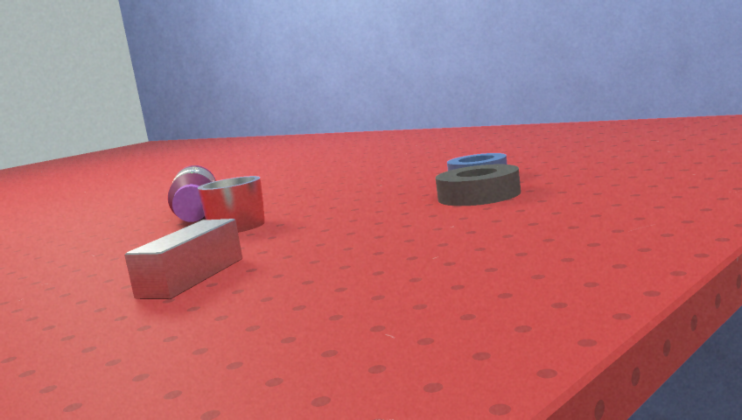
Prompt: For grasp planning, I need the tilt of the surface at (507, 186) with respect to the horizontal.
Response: ~90 deg

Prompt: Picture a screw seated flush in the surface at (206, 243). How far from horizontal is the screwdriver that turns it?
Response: ~0 deg

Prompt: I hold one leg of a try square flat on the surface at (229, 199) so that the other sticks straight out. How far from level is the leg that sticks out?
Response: ~3 deg

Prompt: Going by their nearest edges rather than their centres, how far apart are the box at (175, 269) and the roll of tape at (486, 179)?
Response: ~16.3 centimeters

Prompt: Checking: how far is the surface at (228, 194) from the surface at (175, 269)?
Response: ~14.0 centimeters

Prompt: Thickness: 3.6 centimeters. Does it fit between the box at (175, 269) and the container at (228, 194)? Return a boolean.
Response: true

